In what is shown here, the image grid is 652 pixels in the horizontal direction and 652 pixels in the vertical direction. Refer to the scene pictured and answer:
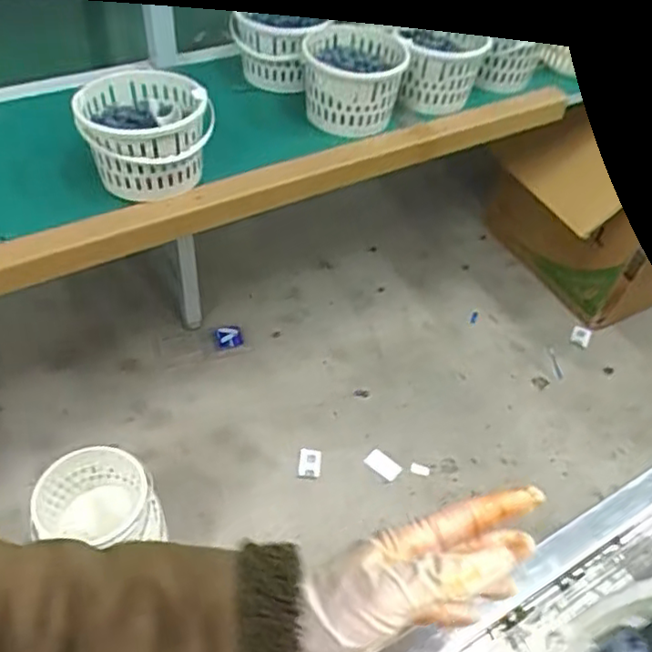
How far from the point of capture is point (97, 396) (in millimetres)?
1523

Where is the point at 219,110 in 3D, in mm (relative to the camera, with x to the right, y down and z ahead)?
(-153, -310, 913)

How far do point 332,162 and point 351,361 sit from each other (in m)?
0.721

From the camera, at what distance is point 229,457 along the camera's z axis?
1465mm

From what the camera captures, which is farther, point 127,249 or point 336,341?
point 336,341

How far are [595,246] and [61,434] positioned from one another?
139.0cm

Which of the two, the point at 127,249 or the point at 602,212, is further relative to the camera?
the point at 602,212

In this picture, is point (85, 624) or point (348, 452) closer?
point (85, 624)

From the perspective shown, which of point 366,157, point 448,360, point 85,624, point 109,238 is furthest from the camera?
point 448,360

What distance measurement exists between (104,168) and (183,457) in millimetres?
764

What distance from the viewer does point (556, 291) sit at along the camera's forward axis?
1829 mm

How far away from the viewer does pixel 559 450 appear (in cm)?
153.1

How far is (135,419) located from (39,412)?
0.211 metres

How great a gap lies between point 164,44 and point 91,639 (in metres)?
1.178

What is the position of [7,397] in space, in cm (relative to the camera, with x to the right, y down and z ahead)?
(-72.3, 16.2, 144.1)

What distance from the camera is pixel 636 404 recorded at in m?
1.620

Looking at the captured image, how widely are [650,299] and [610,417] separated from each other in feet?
1.300

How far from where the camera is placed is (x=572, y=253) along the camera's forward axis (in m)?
1.685

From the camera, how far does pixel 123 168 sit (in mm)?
859

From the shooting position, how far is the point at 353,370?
5.328 ft

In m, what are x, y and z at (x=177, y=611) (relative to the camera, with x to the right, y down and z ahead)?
(-0.062, 0.119, 0.265)

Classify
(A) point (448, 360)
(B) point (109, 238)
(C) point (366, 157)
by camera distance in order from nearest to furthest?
(B) point (109, 238), (C) point (366, 157), (A) point (448, 360)

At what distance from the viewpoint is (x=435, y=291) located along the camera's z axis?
1.867 meters
